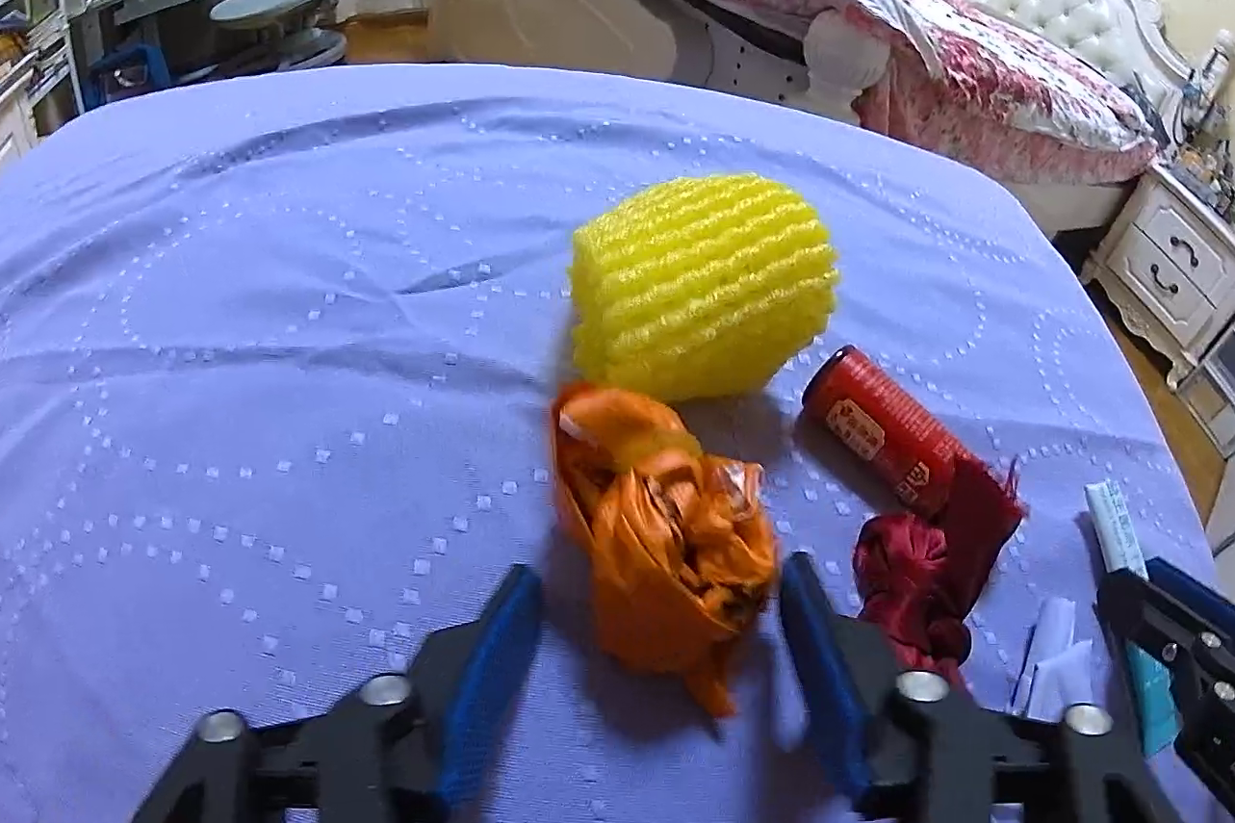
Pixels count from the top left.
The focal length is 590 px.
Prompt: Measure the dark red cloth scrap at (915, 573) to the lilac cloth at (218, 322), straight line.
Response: Approximately 212 mm.

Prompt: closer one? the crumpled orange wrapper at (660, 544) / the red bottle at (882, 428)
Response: The crumpled orange wrapper.

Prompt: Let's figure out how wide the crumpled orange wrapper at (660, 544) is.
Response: Approximately 35 mm.

